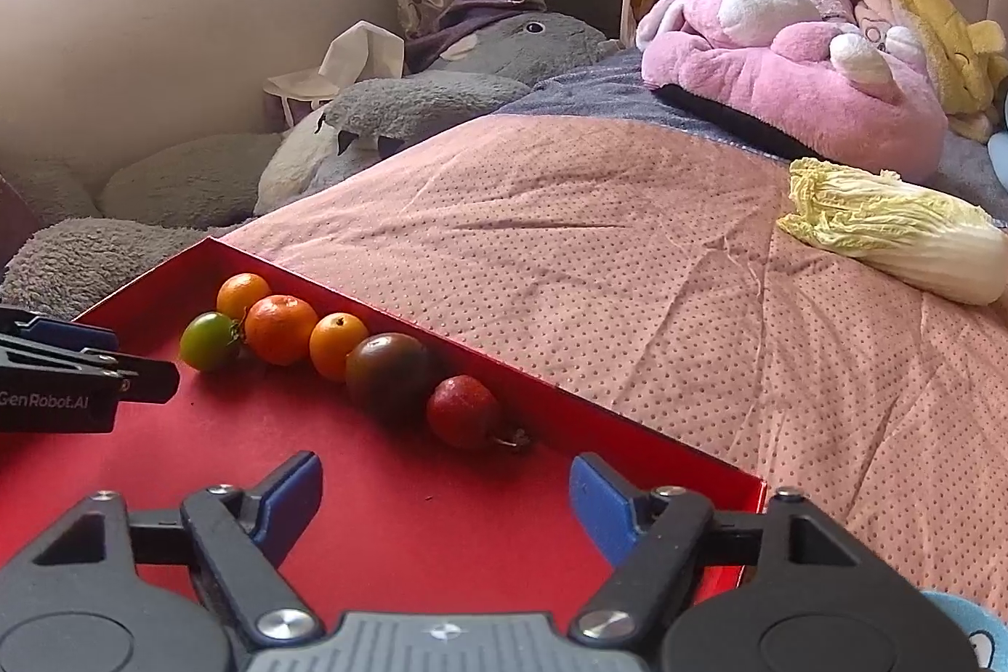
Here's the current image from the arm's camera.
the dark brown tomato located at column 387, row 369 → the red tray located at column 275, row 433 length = 0.064m
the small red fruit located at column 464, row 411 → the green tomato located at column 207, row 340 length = 0.135m
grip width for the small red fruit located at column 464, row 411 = 0.032m
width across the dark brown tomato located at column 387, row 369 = 0.037m
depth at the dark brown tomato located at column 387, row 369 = 0.228m
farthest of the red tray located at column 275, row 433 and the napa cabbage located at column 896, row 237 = the napa cabbage
